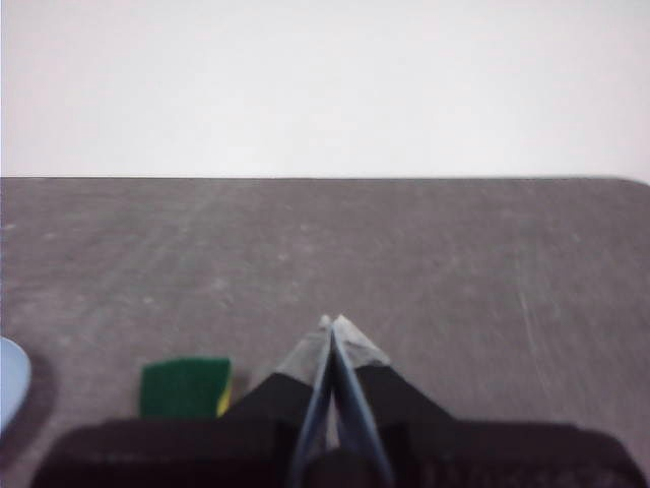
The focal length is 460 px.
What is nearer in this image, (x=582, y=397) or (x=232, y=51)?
(x=582, y=397)

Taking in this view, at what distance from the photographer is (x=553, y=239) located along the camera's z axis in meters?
0.585

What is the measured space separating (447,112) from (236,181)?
37.3 centimetres

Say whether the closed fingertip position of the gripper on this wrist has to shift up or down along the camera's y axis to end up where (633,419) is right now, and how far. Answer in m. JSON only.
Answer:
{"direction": "down", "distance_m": 0.106}

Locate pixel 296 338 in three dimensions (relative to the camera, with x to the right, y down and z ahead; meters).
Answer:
(-0.035, 0.090, 0.434)

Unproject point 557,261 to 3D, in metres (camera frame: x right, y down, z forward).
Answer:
(0.262, 0.022, 0.537)

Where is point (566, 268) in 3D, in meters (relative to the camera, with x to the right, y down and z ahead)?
(0.265, 0.030, 0.524)

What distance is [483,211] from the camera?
2.175 ft

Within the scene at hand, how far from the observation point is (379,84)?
72.7cm

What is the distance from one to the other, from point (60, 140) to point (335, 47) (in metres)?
0.509

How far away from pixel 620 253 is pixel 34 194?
0.874 m

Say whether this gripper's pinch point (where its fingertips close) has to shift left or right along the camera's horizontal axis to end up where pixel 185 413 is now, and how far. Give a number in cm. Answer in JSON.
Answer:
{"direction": "left", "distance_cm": 10.2}

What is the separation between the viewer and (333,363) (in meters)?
0.114

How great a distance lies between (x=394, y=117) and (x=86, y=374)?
22.35 inches

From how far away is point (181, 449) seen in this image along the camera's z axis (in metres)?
0.053

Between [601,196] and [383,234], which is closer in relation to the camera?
[383,234]

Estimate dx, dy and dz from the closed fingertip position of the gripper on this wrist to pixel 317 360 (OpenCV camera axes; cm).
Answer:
(-0.3, 0.0, -3.1)

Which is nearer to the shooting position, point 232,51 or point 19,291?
point 19,291

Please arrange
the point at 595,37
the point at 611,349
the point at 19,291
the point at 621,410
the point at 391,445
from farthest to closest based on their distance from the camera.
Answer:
the point at 595,37 > the point at 19,291 > the point at 611,349 > the point at 621,410 > the point at 391,445

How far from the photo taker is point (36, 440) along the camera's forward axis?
340 mm

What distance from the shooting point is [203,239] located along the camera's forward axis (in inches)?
24.05

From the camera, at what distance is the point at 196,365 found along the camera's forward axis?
0.354 meters

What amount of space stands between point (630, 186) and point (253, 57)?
24.90 inches

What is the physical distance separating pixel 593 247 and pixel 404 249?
0.751 feet

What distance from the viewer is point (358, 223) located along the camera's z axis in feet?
2.112

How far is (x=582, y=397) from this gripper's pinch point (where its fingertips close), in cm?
31.7

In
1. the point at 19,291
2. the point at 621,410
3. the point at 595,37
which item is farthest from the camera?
the point at 595,37
